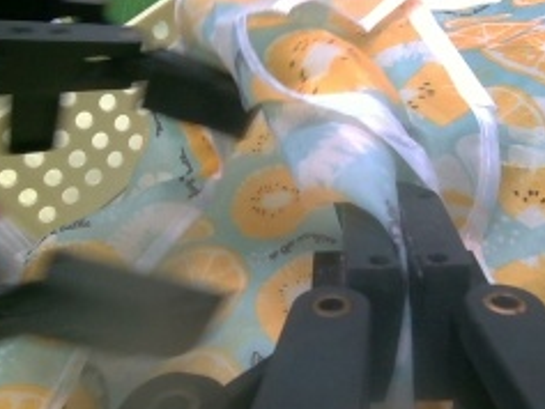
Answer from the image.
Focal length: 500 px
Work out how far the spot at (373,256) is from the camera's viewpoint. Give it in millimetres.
81 mm
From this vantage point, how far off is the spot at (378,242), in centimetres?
8.5 cm
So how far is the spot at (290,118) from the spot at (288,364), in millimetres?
82 mm
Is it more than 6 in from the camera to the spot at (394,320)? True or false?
False
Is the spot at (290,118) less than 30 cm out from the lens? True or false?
True
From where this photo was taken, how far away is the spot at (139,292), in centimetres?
8.9 cm
